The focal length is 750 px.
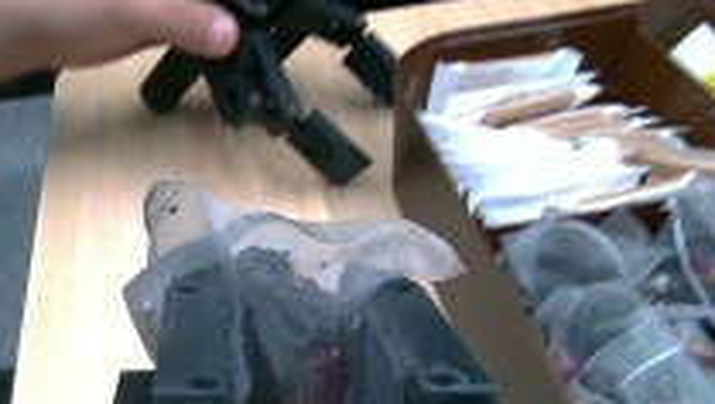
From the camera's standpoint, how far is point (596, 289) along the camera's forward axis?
0.824ft

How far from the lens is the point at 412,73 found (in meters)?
0.358

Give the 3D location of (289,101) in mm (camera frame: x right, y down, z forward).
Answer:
(-33, -47, 359)

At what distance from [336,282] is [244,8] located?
0.911ft

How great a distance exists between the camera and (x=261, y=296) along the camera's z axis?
108mm

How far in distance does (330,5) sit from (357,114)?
62mm

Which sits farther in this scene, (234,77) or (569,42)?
(569,42)

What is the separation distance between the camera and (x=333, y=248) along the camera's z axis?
11.5 centimetres

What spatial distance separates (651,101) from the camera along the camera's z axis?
1.232 ft

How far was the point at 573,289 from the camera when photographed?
251 mm

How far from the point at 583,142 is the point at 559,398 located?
0.433ft

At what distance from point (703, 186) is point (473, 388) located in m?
0.240

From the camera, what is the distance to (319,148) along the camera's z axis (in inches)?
14.45

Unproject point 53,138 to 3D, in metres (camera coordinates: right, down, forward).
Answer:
(-0.180, -0.038, 0.422)

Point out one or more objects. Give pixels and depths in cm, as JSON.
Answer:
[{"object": "translucent tea sachet", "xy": [292, 326], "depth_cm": 10.3}]

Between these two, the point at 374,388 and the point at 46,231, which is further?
the point at 46,231

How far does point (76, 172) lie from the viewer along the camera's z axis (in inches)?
15.59

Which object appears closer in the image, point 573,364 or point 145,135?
point 573,364
